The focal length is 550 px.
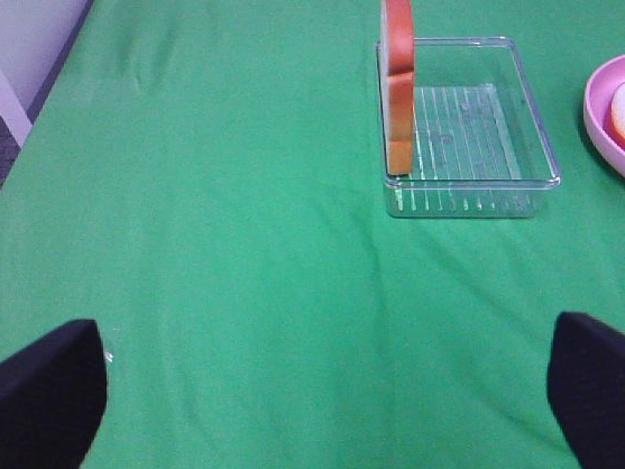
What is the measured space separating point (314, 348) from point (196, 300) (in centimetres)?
9.6

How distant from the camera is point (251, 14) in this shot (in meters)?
0.65

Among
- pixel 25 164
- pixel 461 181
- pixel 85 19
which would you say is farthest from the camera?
pixel 85 19

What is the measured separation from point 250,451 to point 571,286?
258 millimetres

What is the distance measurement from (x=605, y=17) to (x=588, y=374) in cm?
66.1

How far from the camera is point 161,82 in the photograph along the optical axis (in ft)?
1.89

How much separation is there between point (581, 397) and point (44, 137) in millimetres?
533

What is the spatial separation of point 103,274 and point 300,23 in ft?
1.23

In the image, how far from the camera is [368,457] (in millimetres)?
346

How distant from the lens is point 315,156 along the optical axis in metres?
0.51

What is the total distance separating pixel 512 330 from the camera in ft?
1.29

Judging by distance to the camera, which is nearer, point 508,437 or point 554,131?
point 508,437

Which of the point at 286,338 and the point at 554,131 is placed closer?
the point at 286,338

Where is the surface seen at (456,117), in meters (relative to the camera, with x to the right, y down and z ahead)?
(0.140, -0.114, 0.532)

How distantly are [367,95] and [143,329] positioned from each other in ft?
1.03

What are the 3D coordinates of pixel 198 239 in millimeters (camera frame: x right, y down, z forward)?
(-92, 4, 450)

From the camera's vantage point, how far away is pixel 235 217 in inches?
18.25

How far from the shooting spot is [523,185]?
425 mm

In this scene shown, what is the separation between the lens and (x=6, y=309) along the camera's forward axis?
417mm

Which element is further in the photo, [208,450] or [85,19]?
[85,19]

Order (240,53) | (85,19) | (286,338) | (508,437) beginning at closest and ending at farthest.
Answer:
(508,437) → (286,338) → (240,53) → (85,19)

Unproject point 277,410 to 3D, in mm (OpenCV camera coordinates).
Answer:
(-22, 113, 365)

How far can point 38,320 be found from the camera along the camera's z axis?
41.0cm
